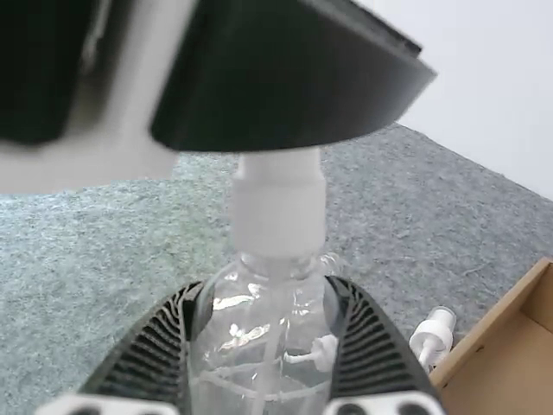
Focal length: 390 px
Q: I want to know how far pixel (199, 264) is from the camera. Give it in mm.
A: Roughly 275 mm.
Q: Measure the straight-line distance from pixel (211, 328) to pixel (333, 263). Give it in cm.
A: Roughly 19.2 cm.
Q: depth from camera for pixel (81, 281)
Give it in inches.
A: Roughly 10.2 in.
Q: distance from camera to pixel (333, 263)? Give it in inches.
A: Roughly 11.4 in.
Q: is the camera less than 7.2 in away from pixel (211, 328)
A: Yes.
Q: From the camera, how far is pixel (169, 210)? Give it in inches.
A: Roughly 12.3 in.
